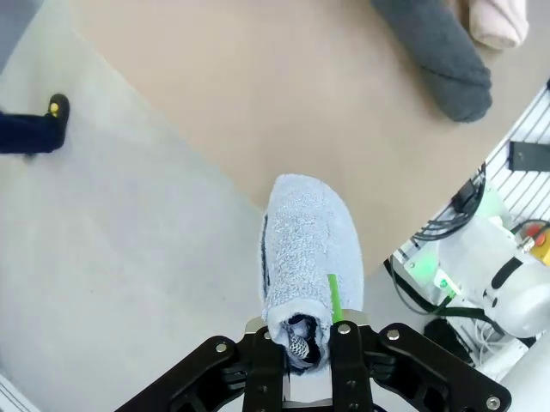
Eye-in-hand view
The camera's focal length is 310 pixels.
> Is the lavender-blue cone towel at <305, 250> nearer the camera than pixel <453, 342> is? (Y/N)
Y
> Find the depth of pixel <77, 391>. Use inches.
69.4 inches
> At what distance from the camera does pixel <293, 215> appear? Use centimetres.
16.9 centimetres
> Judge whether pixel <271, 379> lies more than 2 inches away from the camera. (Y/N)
Y
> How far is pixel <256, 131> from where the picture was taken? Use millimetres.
365 millimetres
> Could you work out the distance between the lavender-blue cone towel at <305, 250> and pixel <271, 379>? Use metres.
0.068 metres
